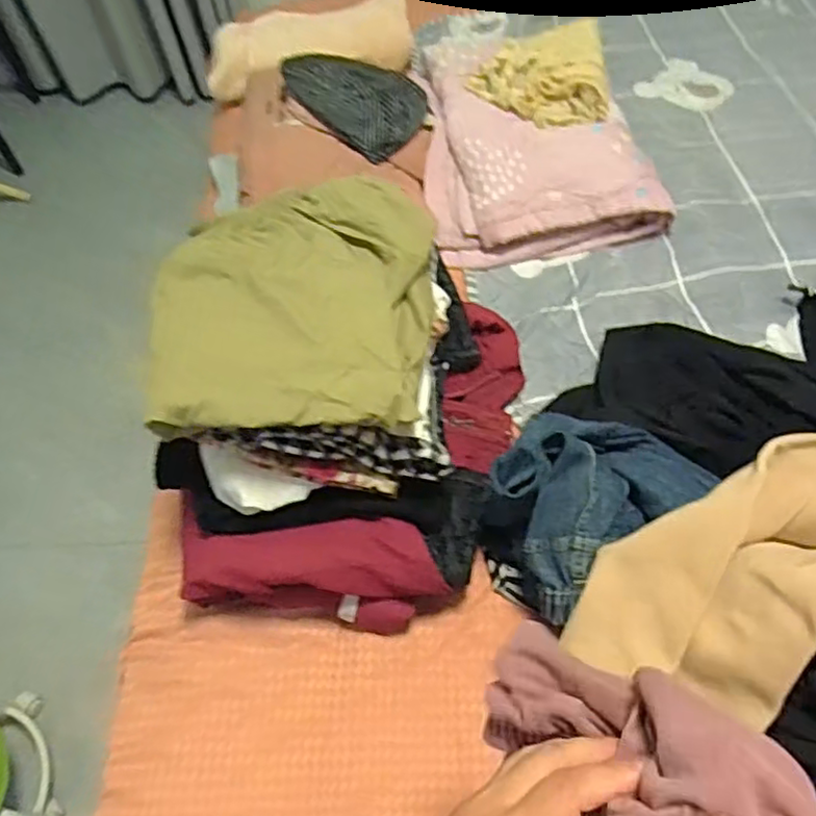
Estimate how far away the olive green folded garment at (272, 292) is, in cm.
71.3
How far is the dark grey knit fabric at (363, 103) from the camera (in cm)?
107.8
